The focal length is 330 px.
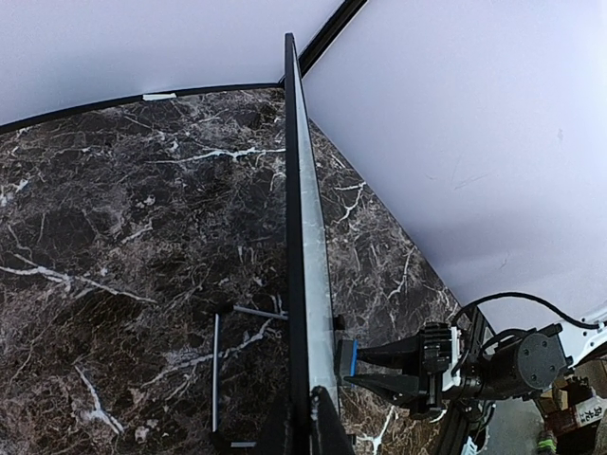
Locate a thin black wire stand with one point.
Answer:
[216, 365]

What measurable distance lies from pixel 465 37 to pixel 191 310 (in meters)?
0.68

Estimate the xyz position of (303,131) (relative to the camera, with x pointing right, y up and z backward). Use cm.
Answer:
(0.4, 5.5, -17.9)

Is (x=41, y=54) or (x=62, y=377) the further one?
(x=41, y=54)

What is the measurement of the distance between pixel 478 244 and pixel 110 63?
78.9 cm

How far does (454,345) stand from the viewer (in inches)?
9.75

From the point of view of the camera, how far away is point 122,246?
313mm

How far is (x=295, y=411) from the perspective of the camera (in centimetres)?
7.9

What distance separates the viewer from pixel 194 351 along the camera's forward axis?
0.988 ft

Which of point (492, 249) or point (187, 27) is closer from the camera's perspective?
point (187, 27)

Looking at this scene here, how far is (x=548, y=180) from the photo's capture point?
0.52 m

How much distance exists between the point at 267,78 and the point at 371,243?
1.449ft

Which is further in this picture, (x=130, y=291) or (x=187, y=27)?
(x=187, y=27)

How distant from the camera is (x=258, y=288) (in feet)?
1.28

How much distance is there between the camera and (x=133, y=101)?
1.399ft

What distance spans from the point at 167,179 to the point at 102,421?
29.3 cm

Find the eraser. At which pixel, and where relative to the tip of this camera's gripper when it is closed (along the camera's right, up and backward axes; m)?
[348, 360], offset (0.051, -0.079, -0.213)

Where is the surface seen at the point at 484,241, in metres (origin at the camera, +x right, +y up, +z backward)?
(0.430, -0.029, -0.655)

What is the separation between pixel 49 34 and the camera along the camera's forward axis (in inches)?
10.04
